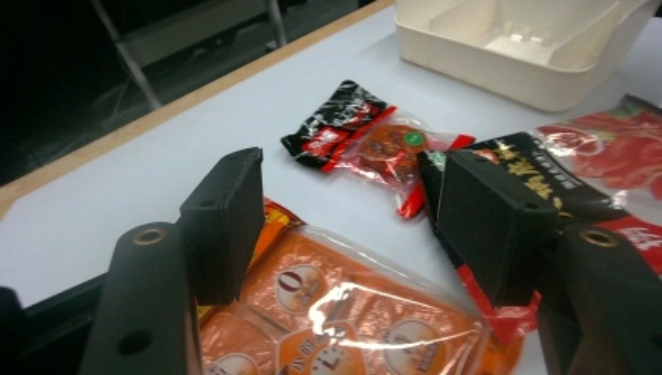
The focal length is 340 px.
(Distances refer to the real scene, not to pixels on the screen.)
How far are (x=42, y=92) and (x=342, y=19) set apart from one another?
55.65 inches

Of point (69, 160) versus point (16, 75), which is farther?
point (16, 75)

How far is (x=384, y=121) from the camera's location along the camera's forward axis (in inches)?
13.52

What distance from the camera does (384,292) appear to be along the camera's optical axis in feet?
0.71

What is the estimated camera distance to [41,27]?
1.47 meters

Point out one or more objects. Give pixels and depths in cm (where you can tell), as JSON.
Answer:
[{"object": "small black packet", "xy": [336, 122], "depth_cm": 35.6}, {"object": "clear red-edged packet", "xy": [391, 147]}, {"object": "big red-and-black bag", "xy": [570, 167], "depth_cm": 24.8}, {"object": "orange snack pack", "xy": [336, 311], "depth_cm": 21.0}]

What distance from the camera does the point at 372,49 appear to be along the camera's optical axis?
0.47 metres

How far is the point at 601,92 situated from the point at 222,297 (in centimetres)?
41.8

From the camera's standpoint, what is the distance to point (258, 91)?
1.445 ft

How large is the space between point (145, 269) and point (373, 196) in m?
0.24

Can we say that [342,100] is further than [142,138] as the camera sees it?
No

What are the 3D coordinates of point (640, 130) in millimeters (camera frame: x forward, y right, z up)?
(248, 228, 42)

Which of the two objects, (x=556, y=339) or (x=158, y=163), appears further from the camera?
(x=158, y=163)

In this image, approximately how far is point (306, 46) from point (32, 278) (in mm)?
443

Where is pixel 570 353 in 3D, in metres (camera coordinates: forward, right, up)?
(0.061, 0.044, -0.030)

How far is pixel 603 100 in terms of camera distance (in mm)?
336

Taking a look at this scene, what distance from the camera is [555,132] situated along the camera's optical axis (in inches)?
10.80

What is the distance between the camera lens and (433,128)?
341mm
